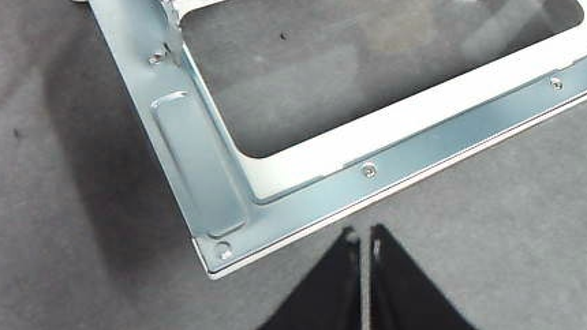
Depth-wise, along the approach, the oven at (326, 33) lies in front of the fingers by 24.5 centimeters.
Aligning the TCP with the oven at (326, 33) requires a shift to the left.
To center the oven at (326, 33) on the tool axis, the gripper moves 2.4 centimeters to the left and 2.3 centimeters down.
